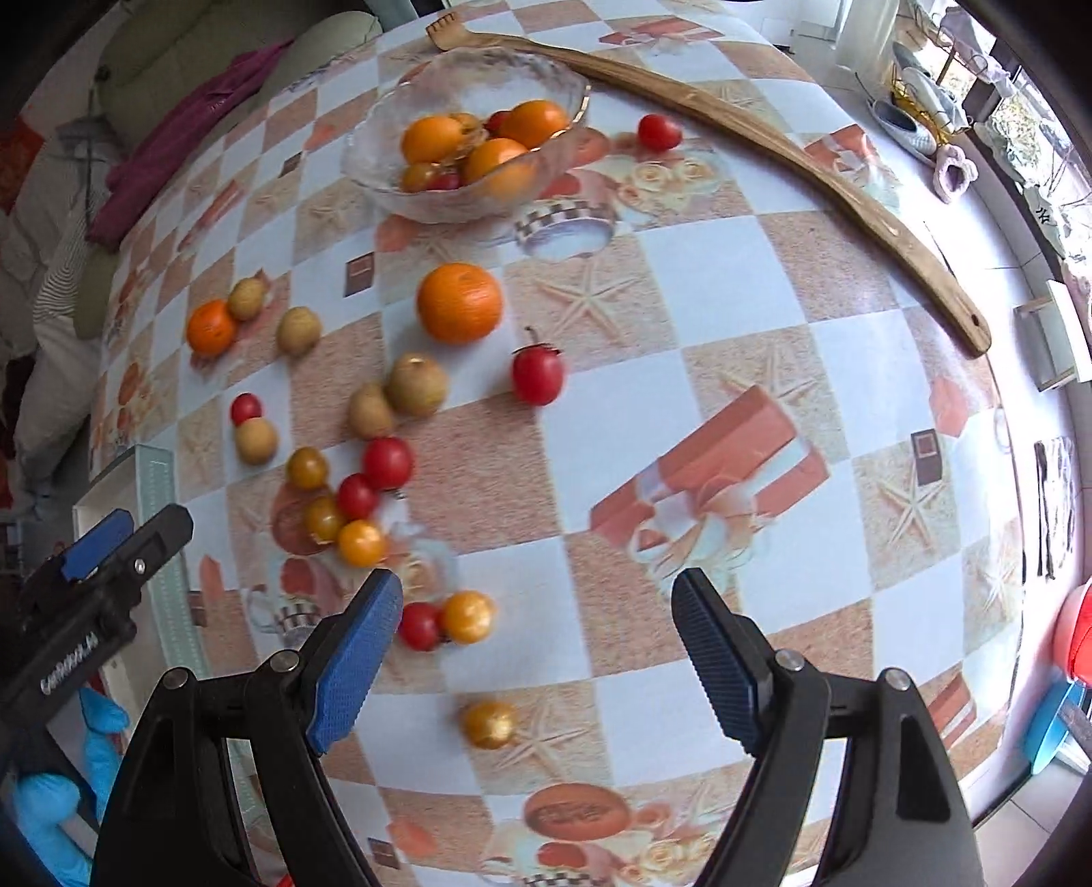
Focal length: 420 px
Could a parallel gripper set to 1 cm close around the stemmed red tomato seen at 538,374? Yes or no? No
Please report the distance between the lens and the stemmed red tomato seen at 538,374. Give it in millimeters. About 157 mm
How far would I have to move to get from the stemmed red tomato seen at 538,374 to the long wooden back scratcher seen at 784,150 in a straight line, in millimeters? About 191 mm
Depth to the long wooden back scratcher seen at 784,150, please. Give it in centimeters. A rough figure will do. About 15 cm
